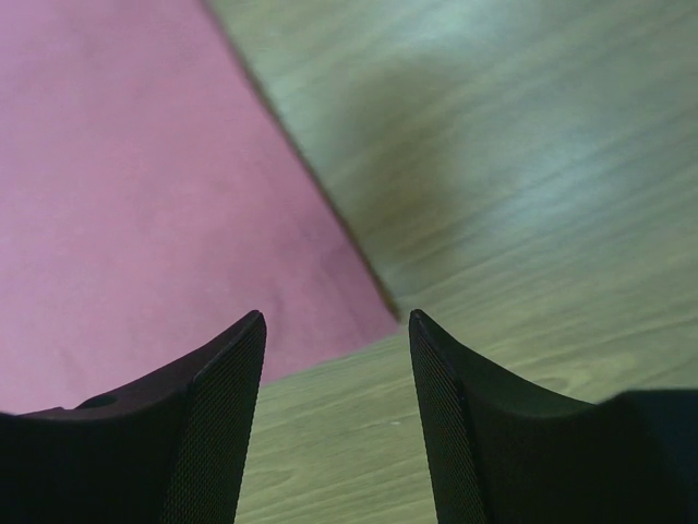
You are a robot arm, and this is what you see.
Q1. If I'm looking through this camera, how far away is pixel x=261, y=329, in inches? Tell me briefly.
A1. The range from the camera to pixel x=261, y=329 is 5.7 in.

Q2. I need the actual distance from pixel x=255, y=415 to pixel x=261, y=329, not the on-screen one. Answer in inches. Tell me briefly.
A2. Between pixel x=255, y=415 and pixel x=261, y=329, the distance is 3.8 in.

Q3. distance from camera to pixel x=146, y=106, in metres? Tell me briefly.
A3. In camera coordinates, pixel x=146, y=106 has a depth of 0.165 m.

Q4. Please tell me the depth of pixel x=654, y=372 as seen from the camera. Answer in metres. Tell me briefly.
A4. The range from the camera to pixel x=654, y=372 is 0.184 m.

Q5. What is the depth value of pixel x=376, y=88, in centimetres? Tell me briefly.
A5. In camera coordinates, pixel x=376, y=88 has a depth of 15.3 cm.

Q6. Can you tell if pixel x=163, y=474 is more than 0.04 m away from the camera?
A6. Yes

